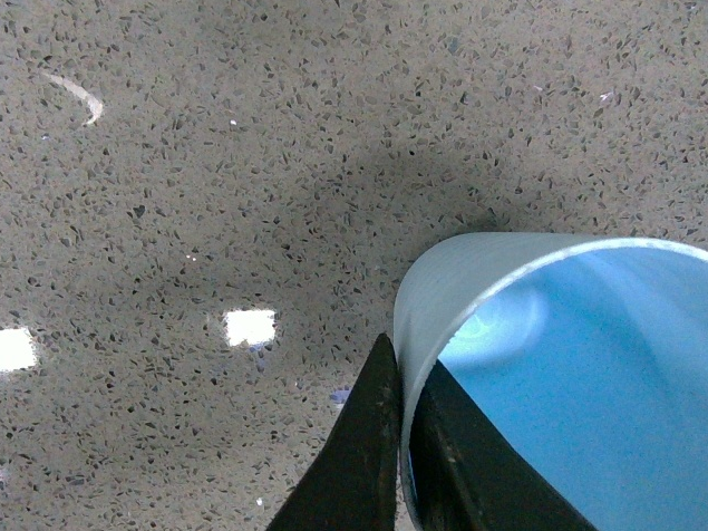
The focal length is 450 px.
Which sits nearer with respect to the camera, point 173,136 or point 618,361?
point 618,361

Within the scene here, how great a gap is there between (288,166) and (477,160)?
6.6 centimetres

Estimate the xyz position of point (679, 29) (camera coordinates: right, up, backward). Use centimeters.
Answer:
(11.5, 8.4, -15.8)

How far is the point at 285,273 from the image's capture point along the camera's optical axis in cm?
15.5

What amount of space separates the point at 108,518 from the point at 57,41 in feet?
0.537

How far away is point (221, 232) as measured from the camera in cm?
15.1

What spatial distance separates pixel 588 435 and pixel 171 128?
0.157 m

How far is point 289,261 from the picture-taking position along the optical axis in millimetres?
154

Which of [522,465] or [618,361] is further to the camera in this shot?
[618,361]

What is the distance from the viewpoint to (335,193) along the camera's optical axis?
15.3 cm

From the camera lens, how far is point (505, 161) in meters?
0.157

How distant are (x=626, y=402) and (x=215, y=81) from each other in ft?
0.508

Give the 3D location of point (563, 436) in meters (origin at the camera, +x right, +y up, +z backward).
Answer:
(0.060, -0.049, -0.127)

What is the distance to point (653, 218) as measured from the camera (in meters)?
0.166

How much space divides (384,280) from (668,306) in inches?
3.30

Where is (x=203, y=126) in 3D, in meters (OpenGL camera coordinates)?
(-0.050, 0.046, -0.146)

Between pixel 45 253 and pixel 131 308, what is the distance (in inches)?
1.28

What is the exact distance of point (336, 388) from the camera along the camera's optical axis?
162 mm

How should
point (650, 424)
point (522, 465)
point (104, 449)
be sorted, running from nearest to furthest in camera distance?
point (522, 465) → point (650, 424) → point (104, 449)

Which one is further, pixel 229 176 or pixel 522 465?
pixel 229 176

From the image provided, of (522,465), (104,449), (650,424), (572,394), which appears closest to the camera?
(522,465)

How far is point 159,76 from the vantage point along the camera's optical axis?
0.143m

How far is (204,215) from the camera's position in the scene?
0.150 metres
